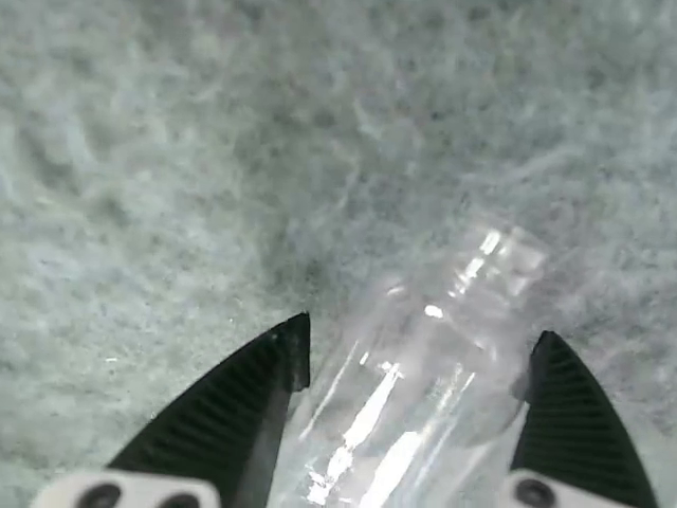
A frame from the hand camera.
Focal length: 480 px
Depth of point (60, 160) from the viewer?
Around 10.1 cm.
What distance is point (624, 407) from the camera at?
Around 14.7 cm.
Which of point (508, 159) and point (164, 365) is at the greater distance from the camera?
Point (164, 365).
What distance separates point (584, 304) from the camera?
Around 12.8 cm.
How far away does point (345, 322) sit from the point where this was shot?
Around 12.7 cm.
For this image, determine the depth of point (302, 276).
Around 11.9 cm.
